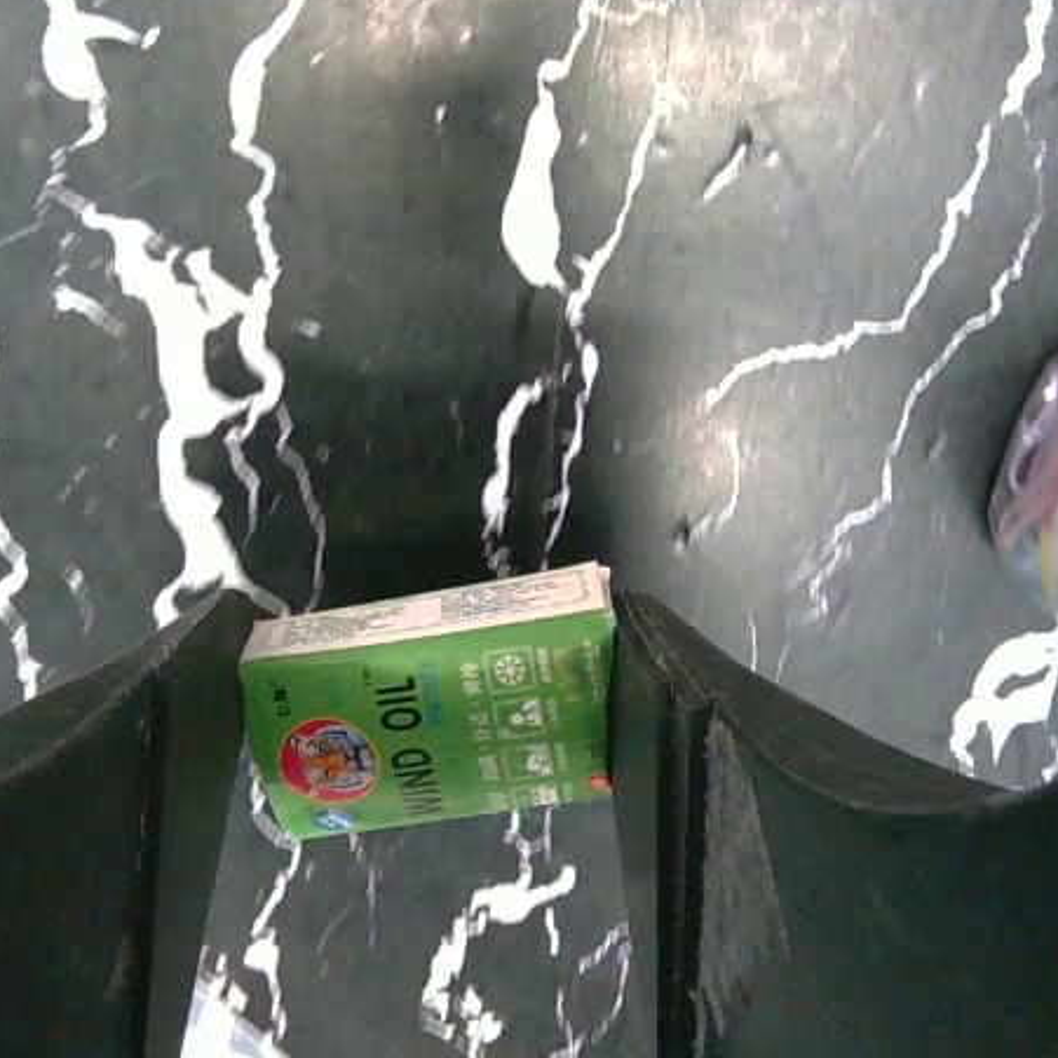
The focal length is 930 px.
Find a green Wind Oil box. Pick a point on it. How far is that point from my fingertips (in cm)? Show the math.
Where the fingertips would meet: pixel (429, 608), depth: about 14.9 cm
Green Wind Oil box: pixel (449, 704), depth: about 13.3 cm
Forward = object depth - fingertip depth = 13.3 - 14.9 = -1.6 cm
Right of the fingertips: about 0.4 cm
Down from the fingertips: about 1.2 cm
Total distance = sqrt(forward^2 + right^2 + down^2) = sqrt((-1.6)^2 + 0.4^2 + 1.2^2) = 2.0 cm
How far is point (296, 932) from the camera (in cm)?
19.7
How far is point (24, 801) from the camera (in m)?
0.068
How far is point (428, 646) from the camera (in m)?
0.131
